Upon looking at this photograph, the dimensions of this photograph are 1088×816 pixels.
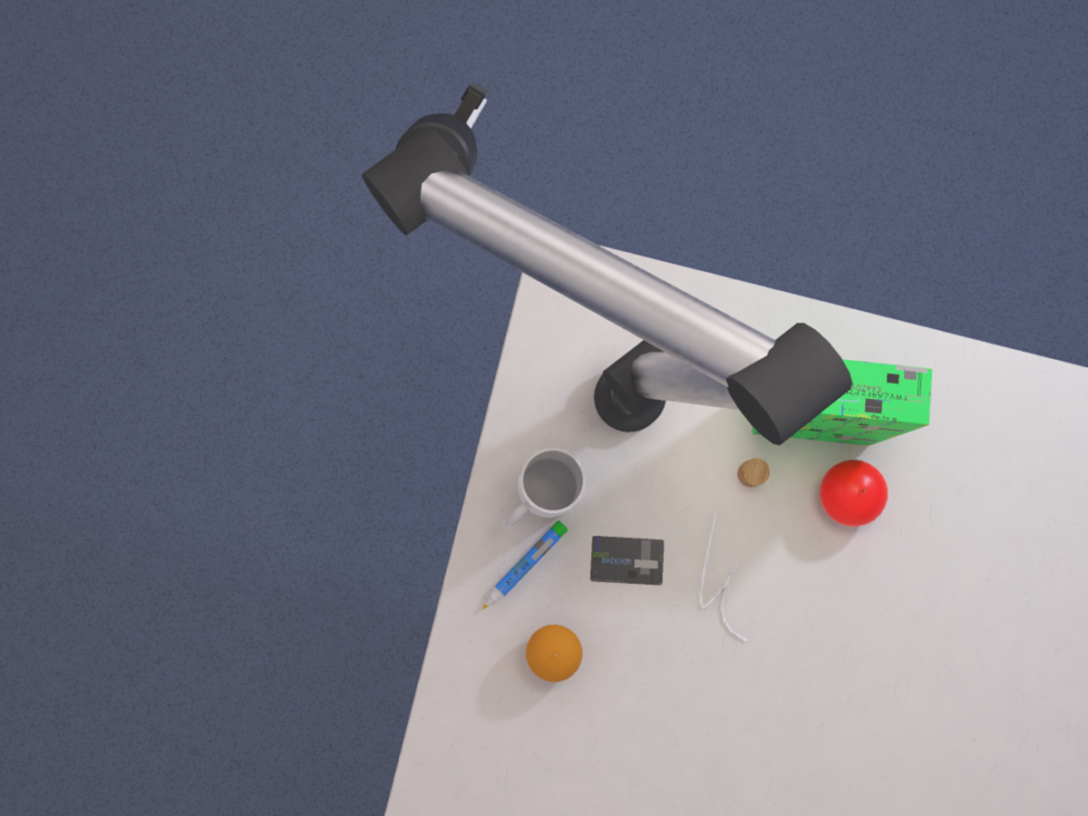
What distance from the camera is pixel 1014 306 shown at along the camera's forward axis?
2534 millimetres

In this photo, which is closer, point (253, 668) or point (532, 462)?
point (532, 462)

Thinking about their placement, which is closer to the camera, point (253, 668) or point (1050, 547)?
point (1050, 547)

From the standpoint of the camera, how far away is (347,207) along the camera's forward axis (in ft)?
8.20

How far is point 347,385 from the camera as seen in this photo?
96.61 inches

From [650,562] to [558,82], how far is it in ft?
4.29

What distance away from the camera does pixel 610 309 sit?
1.01 meters

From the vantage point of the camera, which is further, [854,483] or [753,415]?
[854,483]

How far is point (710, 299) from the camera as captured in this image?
1583mm

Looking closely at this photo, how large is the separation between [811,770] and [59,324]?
164.2cm

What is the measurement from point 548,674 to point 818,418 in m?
0.41

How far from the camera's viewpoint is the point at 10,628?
7.768ft

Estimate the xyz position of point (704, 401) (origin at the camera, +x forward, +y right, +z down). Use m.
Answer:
(1.130, 0.140, -0.006)

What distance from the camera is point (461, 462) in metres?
2.44

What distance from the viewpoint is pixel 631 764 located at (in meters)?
1.51

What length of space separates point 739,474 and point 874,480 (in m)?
0.16

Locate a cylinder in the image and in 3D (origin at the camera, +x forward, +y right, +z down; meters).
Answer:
(753, 472), at (1.523, 0.246, 0.076)

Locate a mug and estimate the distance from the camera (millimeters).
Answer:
(548,484), 1540 millimeters

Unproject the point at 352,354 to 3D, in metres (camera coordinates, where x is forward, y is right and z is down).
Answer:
(2.462, -0.364, -0.101)
